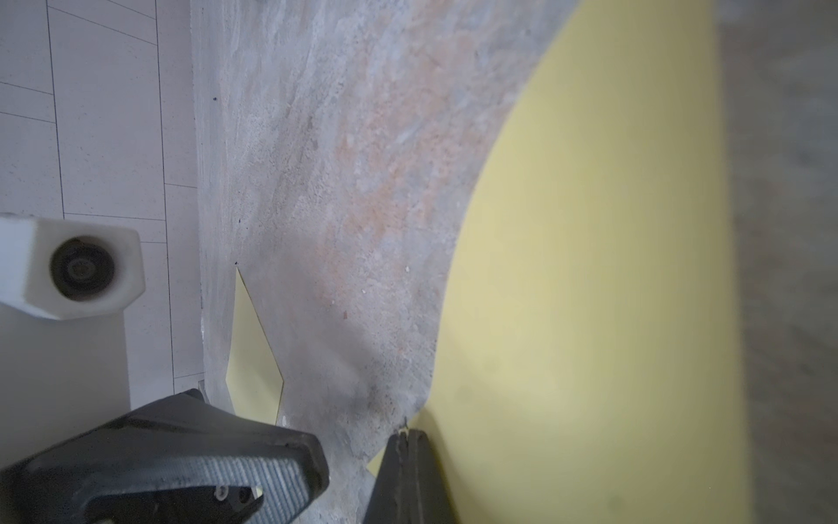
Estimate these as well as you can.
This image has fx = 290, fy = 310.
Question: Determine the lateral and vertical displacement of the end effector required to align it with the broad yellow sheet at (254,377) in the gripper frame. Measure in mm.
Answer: left 135 mm, down 100 mm

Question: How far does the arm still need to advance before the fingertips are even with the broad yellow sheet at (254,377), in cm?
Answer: about 13.1 cm

